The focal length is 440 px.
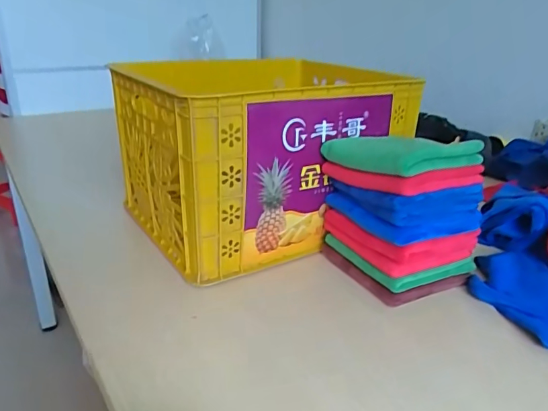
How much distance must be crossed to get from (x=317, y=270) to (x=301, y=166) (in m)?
0.19

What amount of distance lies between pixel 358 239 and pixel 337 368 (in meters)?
0.20

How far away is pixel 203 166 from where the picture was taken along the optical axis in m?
0.62

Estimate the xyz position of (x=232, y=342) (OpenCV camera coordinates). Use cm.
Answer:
(-6.2, 20.5, 66.1)

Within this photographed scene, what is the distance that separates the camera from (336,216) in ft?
2.47

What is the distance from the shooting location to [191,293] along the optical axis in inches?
26.87

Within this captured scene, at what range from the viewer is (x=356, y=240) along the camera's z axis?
0.72 m

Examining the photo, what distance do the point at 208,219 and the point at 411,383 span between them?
0.38m

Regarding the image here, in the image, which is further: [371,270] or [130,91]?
[130,91]

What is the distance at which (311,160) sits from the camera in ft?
2.40

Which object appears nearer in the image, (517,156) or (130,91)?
(130,91)

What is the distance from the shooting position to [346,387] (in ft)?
2.06

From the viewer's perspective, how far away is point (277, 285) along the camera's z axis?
2.391 ft

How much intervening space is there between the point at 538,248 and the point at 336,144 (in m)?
0.43

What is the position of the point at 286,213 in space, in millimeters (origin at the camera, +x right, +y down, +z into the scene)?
(21, 14, 739)

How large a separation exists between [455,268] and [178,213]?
44.6cm

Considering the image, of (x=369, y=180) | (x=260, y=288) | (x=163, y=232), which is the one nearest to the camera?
(x=369, y=180)

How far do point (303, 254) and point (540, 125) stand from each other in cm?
105.4

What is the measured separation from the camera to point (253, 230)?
2.328 ft

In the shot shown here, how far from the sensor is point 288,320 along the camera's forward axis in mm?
692

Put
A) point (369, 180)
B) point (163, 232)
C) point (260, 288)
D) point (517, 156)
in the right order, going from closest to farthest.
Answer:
point (369, 180)
point (260, 288)
point (163, 232)
point (517, 156)

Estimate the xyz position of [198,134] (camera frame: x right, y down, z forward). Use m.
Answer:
(-0.103, -0.096, 0.602)

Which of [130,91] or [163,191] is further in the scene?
[130,91]
